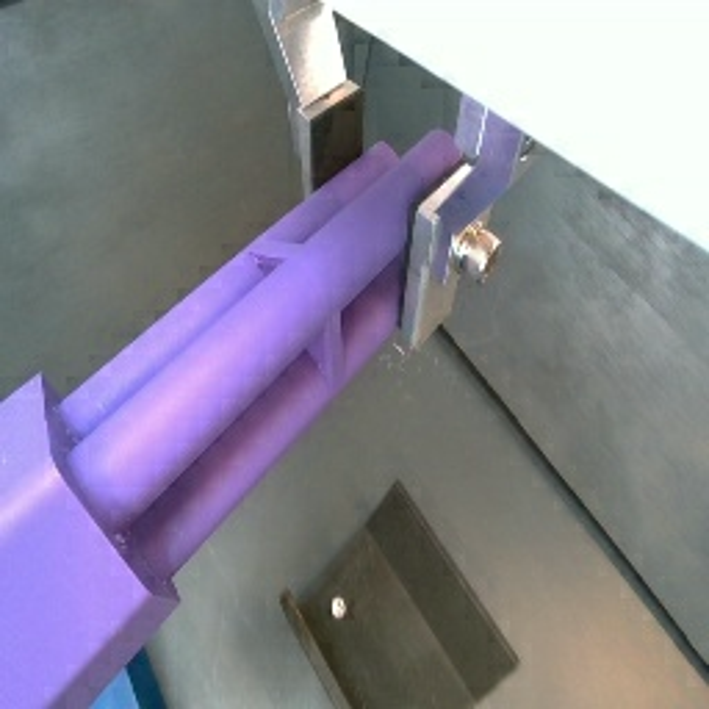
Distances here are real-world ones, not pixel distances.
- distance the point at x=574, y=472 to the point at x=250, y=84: 38 centimetres
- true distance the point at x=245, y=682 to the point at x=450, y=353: 27 centimetres
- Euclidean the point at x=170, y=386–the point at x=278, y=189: 35 centimetres
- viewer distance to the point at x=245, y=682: 30 centimetres
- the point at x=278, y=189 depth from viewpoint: 42 centimetres
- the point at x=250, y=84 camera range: 39 centimetres
